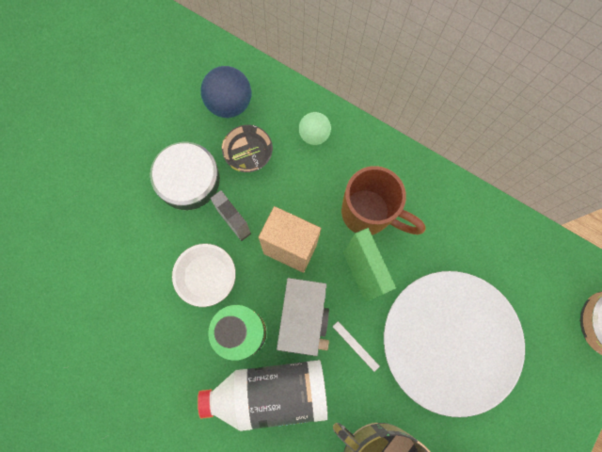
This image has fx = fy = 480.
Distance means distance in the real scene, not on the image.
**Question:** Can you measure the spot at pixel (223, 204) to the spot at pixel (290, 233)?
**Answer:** 9.9 cm

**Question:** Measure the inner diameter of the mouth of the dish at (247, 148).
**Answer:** 6.3 cm

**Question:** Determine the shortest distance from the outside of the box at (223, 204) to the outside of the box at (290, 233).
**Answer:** 2.7 cm

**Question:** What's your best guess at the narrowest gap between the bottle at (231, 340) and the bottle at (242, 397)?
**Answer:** 1.3 cm

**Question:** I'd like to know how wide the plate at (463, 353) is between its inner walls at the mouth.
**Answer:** 17.0 cm

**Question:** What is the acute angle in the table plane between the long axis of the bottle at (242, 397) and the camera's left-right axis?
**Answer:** 7°

